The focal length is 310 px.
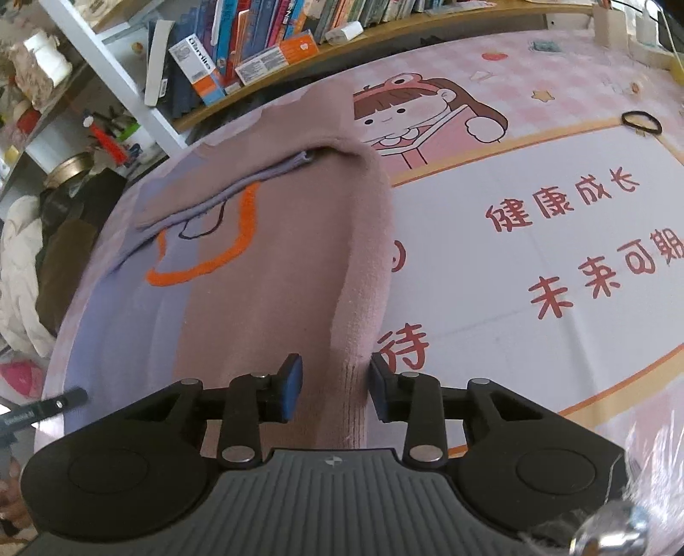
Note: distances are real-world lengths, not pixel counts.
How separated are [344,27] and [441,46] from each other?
15.9 centimetres

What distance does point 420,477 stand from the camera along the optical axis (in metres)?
0.049

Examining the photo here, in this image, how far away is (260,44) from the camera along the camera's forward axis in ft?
1.478

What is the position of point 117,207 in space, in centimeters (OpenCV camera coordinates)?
(-44.9, -16.5, 55.3)

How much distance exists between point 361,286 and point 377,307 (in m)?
0.014

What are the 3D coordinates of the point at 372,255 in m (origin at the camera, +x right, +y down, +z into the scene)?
(0.025, -0.017, 0.184)

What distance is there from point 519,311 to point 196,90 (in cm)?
59.3

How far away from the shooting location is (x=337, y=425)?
5.10 inches

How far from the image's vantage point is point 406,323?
17.3cm

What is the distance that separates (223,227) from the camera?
28.4 cm

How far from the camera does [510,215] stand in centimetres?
18.1

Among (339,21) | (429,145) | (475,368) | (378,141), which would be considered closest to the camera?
(475,368)

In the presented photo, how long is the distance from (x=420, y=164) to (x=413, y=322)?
140 mm

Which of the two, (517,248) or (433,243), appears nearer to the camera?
(517,248)

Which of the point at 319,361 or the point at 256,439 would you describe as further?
the point at 319,361

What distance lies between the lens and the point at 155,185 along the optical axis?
1.390ft

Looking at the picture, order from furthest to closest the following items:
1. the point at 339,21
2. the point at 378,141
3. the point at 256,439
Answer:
the point at 339,21 > the point at 378,141 > the point at 256,439

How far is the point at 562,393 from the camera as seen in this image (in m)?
0.118

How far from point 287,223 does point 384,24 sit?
45.9 centimetres

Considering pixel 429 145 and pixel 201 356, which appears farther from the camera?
pixel 429 145

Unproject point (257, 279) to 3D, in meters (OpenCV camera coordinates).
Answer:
(-0.053, -0.004, 0.228)

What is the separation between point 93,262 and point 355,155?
1.603 ft

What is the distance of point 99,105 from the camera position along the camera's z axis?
649 mm
